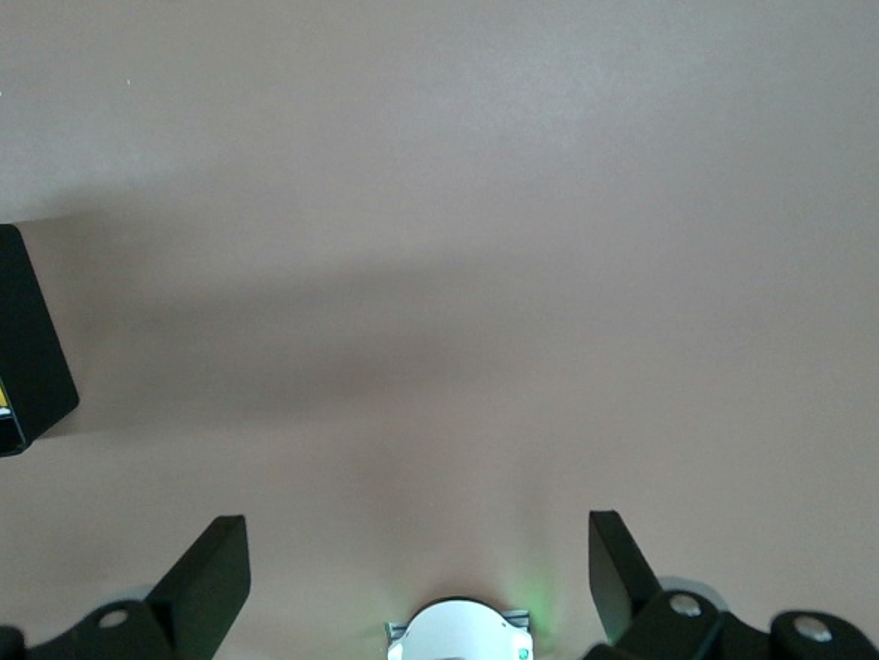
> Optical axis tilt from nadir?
16°
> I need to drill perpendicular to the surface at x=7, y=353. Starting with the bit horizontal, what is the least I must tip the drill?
8°
